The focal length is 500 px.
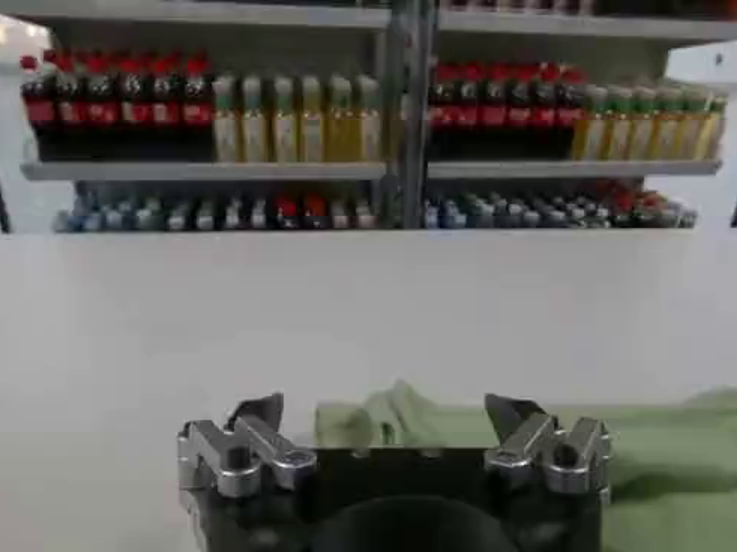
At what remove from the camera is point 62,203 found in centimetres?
158.2

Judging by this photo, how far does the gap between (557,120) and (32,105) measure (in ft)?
4.288

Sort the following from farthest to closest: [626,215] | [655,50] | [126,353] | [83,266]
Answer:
[655,50] > [626,215] > [83,266] > [126,353]

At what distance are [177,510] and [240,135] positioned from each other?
1.116 m

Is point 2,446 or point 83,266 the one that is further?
point 83,266

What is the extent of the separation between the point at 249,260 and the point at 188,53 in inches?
43.65

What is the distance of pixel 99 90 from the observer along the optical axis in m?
1.141

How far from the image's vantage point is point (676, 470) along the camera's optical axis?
0.278 meters

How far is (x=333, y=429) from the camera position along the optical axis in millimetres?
298

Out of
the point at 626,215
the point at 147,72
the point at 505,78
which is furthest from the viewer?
the point at 626,215

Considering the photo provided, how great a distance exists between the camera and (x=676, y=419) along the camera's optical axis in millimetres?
321

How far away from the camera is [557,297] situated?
0.477m

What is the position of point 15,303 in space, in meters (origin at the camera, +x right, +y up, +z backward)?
(-0.308, -0.024, -0.422)

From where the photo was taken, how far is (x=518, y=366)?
0.368 metres

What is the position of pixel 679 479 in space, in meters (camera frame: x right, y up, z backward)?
(0.172, -0.112, -0.274)

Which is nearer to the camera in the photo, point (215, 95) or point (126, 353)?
point (126, 353)

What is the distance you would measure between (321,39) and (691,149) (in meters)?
1.101

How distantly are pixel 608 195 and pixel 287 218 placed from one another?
98.5 centimetres

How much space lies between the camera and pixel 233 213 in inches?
52.62

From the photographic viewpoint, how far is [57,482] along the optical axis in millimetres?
253

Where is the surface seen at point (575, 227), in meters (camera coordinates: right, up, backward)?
(0.596, 0.140, -1.441)

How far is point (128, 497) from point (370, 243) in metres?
0.389

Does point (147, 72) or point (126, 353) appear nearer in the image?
point (126, 353)
